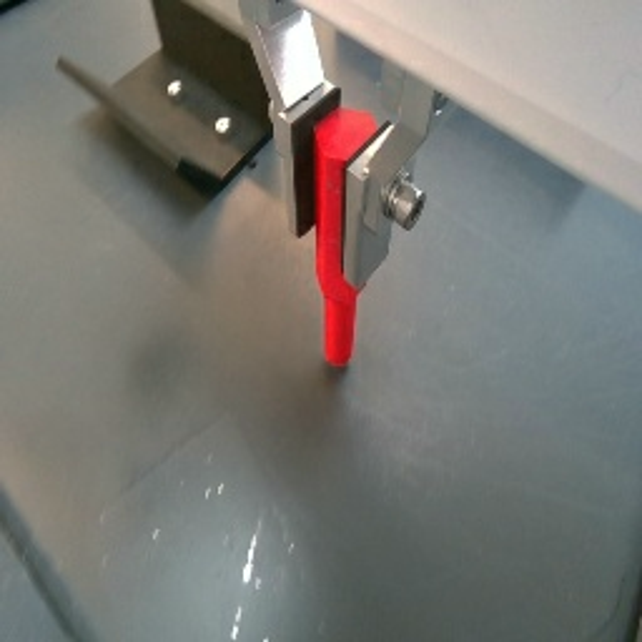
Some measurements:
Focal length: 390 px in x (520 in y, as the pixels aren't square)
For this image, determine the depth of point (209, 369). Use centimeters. 20.9 centimeters
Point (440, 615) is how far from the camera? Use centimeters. 16.5 centimeters
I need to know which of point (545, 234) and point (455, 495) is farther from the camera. point (545, 234)
